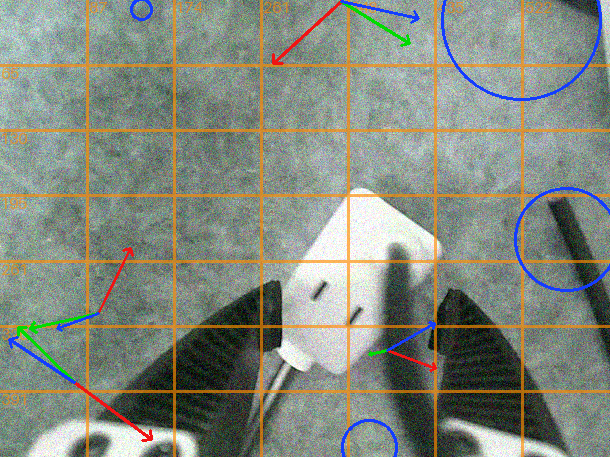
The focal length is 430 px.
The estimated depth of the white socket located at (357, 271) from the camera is 12.2cm.
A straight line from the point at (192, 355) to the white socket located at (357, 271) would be 5.0cm long.
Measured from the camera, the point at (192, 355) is 9.5cm away.
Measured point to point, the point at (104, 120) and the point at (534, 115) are 13.4cm apart.
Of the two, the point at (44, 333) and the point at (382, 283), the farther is the point at (44, 333).
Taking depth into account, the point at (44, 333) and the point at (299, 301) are 8.9cm apart.
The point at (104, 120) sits 13.8cm from the camera.
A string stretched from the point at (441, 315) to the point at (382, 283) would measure 1.8cm.
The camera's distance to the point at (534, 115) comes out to 13.1cm.
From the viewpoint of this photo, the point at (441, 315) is 11.9cm away.
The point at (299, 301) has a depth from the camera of 13.2cm.
